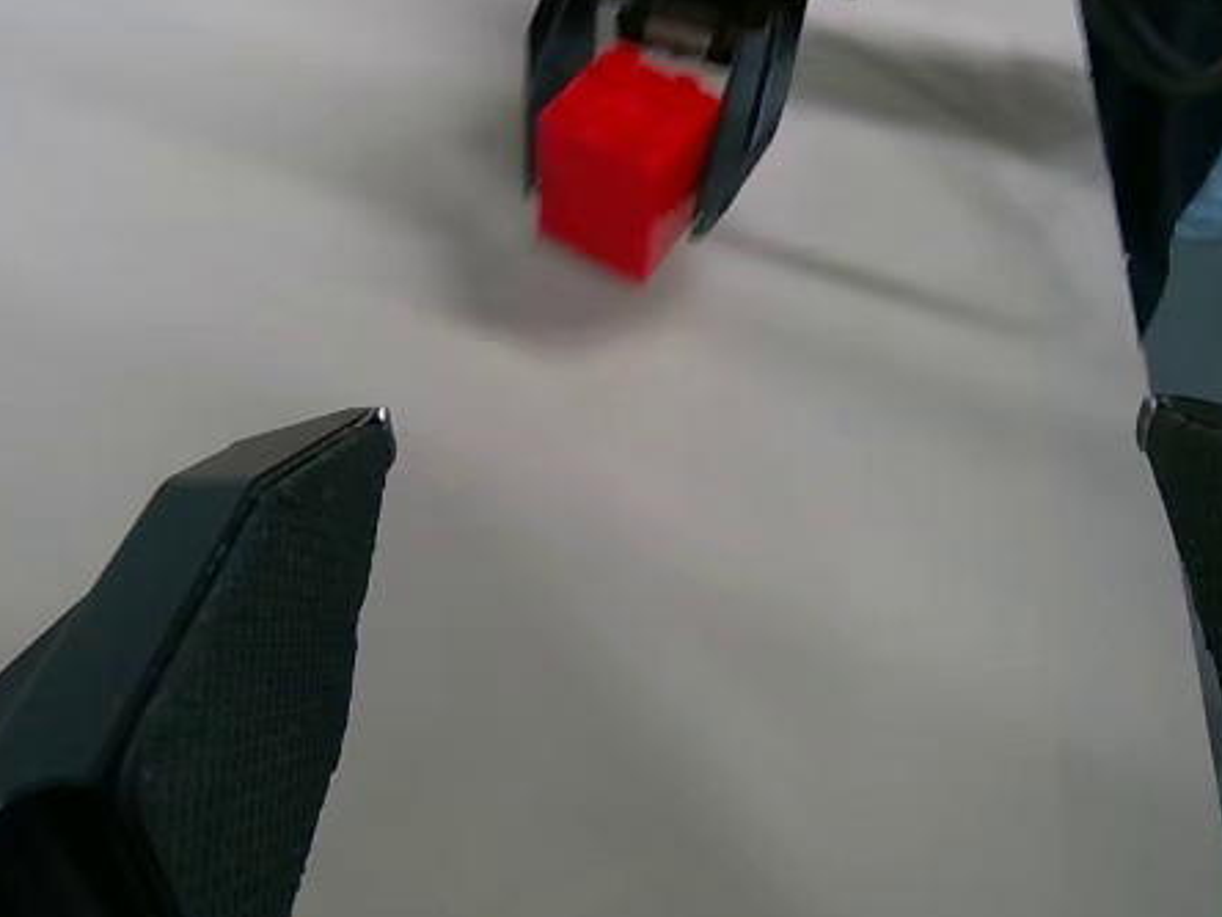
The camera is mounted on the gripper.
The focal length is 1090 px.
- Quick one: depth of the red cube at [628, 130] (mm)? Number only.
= 262
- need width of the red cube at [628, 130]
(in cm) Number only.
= 4.1
